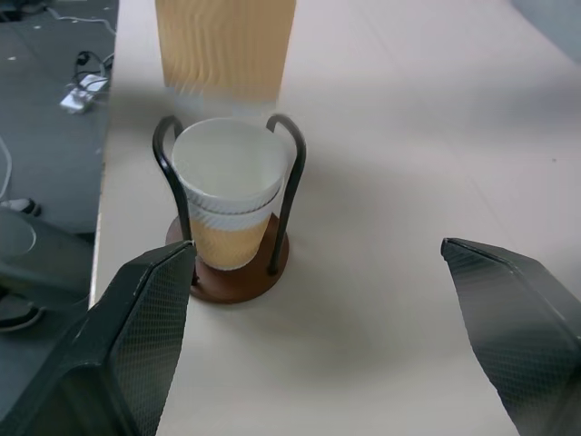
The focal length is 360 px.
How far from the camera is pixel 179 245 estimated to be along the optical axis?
9.4cm

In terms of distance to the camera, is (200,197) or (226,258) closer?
(200,197)

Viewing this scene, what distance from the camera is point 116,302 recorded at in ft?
0.217

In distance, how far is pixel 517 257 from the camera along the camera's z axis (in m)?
0.078

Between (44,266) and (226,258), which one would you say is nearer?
(226,258)

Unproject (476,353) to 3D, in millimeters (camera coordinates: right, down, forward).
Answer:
(45, 33, 85)

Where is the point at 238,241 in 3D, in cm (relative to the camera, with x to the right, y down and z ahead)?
(-3.2, 1.6, 24.1)

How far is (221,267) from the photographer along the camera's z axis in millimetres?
280

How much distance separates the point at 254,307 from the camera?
28.4 cm

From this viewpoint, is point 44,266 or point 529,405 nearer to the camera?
point 529,405

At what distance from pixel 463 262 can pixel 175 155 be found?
0.158 meters

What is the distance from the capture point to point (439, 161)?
1.344ft

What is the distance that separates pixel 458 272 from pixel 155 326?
76 mm

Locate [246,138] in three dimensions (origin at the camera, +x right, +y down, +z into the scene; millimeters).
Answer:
(-24, -48, 216)

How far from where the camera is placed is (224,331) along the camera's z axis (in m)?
0.271

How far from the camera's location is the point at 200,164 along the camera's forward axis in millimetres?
200

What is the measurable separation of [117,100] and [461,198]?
391mm

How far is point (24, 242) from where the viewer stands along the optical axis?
1.344 feet

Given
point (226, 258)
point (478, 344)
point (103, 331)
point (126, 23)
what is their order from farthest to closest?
1. point (126, 23)
2. point (226, 258)
3. point (478, 344)
4. point (103, 331)

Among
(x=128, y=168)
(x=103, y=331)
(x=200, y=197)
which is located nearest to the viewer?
(x=103, y=331)

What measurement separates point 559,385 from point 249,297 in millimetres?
236

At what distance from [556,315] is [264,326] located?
0.767ft

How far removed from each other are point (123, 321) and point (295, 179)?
18.9cm
